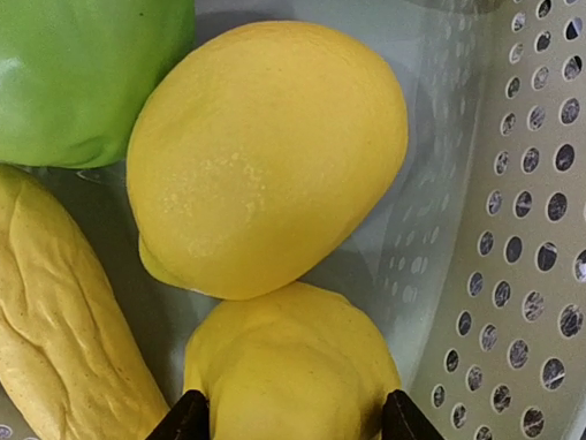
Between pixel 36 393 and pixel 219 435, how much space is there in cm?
6.0

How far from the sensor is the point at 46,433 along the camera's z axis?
91mm

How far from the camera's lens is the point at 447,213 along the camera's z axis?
14.7 centimetres

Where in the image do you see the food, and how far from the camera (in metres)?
[264, 152], 0.081 metres

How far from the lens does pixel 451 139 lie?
0.146m

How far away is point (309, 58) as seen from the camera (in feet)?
0.269

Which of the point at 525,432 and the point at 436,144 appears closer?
the point at 525,432

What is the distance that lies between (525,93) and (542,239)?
0.054 meters

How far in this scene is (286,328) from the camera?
90 mm

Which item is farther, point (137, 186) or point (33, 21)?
point (137, 186)

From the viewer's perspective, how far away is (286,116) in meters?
0.081

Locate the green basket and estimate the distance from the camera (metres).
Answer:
[581, 221], 0.086 metres

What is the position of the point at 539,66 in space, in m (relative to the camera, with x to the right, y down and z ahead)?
(0.085, -0.052, 0.111)

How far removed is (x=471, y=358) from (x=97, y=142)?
0.132m

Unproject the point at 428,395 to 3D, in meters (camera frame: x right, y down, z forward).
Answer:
(0.052, 0.068, 0.136)

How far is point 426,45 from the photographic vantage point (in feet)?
0.469

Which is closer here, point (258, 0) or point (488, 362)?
point (488, 362)

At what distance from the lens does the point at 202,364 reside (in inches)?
3.82

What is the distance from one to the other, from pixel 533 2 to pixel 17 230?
18.9 cm
